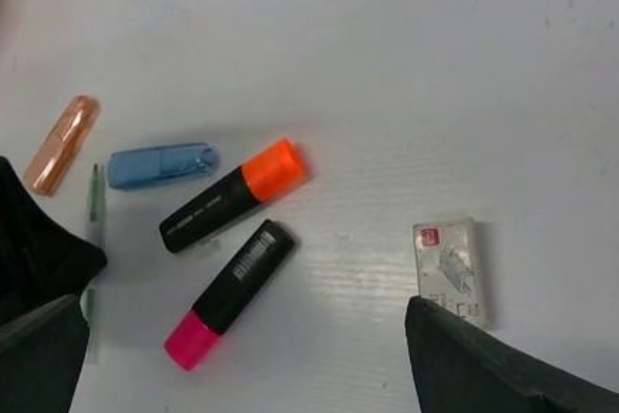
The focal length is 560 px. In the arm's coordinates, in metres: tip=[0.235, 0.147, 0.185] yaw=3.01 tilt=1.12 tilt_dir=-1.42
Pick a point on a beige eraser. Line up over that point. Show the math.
Beige eraser: at (453, 269)
Where the gripper would land: (416, 324)
Gap right in the picture ≈ 0.024 m
Gap up in the picture ≈ 0.025 m
Picture right, in the arm's axes = (cos(yaw), sin(yaw)) = (cos(3.01), sin(3.01)) = (-0.991, 0.131)
Picture up, in the arm's axes = (-sin(yaw), cos(yaw)) = (-0.131, -0.991)
Move = gap right × picture right + gap up × picture up = 0.024 × (-0.991, 0.131) + 0.025 × (-0.131, -0.991) = (-0.027, -0.022) m
Target = tip + move = (0.235, 0.147) + (-0.027, -0.022) = (0.208, 0.125) m
Length of the move = √((-0.027)² + (-0.022)²) = 0.035 m
Lined up to begin with (within 0.02 m)? 0.035 ≥ 0.02, so no
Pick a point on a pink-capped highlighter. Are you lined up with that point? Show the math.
Pink-capped highlighter: at (232, 275)
Where the gripper would land: (416, 324)
Gap right in the picture ≈ -0.104 m
Gap up in the picture ≈ 0.030 m
Picture right, in the arm's axes = (cos(yaw), sin(yaw)) = (cos(3.01), sin(3.01)) = (-0.991, 0.131)
Picture up, in the arm's axes = (-sin(yaw), cos(yaw)) = (-0.131, -0.991)
Move = gap right × picture right + gap up × picture up = -0.104 × (-0.991, 0.131) + 0.030 × (-0.131, -0.991) = (0.099, -0.043) m
Target = tip + move = (0.235, 0.147) + (0.099, -0.043) = (0.334, 0.104) m
Length of the move = √(0.099² + (-0.043)²) = 0.108 m
Lined up (within 0.02 m)? 0.108 ≥ 0.02, so no
